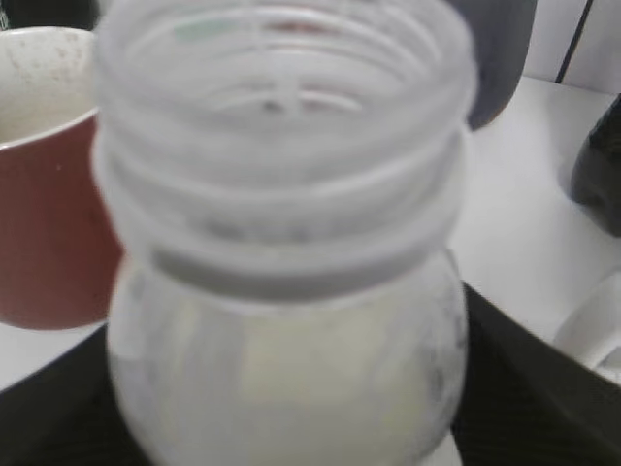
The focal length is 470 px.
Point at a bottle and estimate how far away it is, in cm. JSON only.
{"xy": [596, 179], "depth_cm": 21.4}
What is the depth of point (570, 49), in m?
0.309
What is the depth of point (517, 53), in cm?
25.1
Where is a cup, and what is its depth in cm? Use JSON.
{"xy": [59, 247], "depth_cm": 14.9}
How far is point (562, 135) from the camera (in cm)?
27.6
